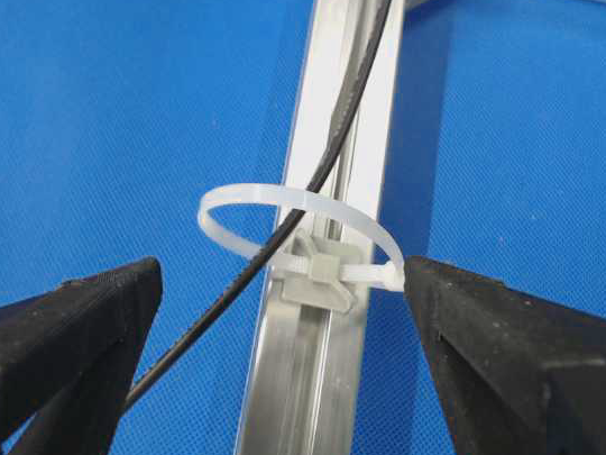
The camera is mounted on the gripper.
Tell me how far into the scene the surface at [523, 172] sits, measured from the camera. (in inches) about 10.2 inches
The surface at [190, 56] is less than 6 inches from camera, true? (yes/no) no
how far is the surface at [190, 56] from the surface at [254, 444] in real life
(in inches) about 5.6 inches
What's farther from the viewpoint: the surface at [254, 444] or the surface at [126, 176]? the surface at [126, 176]
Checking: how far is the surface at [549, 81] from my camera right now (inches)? about 10.8 inches
